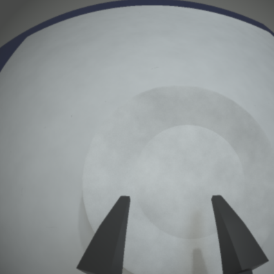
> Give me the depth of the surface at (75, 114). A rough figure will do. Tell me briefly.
I'd estimate 20 cm.
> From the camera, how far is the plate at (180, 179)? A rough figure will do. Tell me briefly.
It's about 15 cm away.
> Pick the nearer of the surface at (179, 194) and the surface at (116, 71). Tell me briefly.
The surface at (179, 194).
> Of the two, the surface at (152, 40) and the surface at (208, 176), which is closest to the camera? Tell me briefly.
It's the surface at (208, 176).
